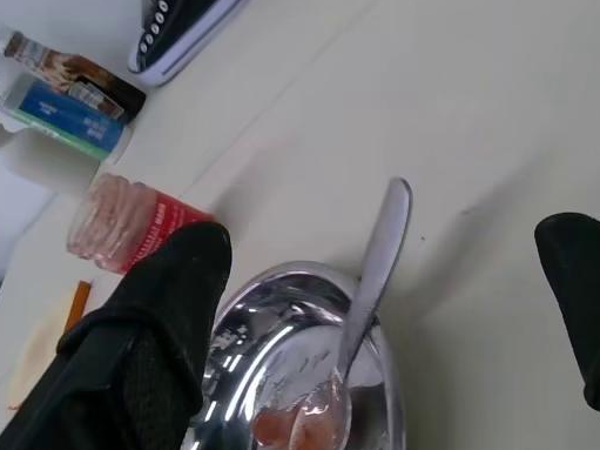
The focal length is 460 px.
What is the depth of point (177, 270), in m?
0.076
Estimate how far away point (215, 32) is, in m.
0.550
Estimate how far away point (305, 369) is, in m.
0.200
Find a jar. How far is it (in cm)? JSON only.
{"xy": [125, 220], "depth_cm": 27.3}
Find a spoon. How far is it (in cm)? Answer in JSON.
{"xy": [321, 431], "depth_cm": 17.6}
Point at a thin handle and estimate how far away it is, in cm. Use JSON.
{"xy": [362, 320], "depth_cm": 15.7}
